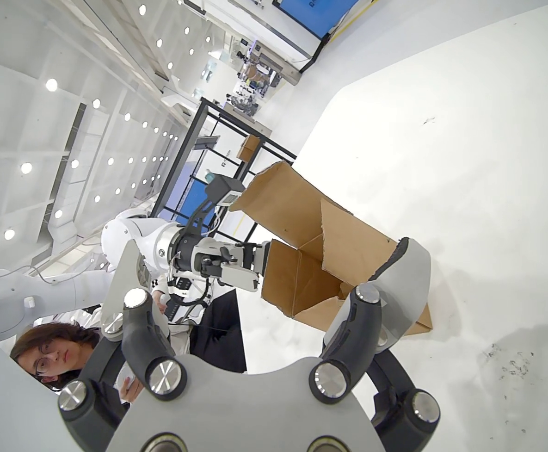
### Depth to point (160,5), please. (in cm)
roughly 366.3 cm

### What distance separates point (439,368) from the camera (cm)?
roughly 16.2 cm

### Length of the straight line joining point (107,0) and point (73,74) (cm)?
roughly 129.2 cm

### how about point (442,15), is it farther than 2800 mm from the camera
no

